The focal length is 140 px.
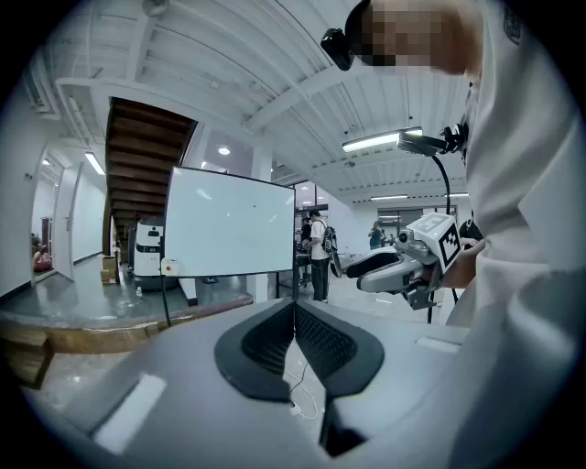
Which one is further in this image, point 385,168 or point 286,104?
point 385,168

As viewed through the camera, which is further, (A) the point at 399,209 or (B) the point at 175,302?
(A) the point at 399,209

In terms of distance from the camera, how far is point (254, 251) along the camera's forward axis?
1.244 metres

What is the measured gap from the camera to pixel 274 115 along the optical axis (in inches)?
57.73

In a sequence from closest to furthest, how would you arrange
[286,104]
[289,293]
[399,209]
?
[286,104] < [289,293] < [399,209]

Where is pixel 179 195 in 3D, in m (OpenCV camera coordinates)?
(-0.902, -0.297, 0.906)

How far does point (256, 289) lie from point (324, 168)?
2.883 meters

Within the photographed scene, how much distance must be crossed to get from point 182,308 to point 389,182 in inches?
211.09

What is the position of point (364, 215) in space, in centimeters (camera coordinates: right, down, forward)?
(271.8, -63.6, 480.9)

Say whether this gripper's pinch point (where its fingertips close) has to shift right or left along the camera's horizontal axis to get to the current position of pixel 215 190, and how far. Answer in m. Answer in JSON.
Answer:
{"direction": "left", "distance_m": 0.659}

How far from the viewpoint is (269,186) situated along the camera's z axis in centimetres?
133.8

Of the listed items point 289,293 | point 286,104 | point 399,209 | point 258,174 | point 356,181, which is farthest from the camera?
point 399,209

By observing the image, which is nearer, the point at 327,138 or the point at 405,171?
the point at 327,138

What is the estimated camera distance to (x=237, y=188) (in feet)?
3.834

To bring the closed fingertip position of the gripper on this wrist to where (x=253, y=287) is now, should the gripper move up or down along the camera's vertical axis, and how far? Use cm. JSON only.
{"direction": "down", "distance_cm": 75.6}

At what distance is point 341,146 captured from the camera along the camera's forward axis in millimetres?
2284

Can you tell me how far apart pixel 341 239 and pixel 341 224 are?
1.865ft

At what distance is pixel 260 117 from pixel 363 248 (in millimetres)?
5042

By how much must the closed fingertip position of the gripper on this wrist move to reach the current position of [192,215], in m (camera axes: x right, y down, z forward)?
(-0.804, -0.190, 0.858)

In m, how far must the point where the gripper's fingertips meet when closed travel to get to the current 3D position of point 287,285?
2.563

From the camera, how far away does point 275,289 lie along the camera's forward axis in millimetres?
2505

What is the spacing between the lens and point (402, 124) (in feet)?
4.659

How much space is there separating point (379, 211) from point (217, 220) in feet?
18.132

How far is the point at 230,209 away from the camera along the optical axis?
1.134m

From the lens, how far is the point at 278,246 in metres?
1.385

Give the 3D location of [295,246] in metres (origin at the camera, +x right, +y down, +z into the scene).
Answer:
(0.034, 0.154, 1.490)

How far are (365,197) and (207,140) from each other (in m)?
4.713
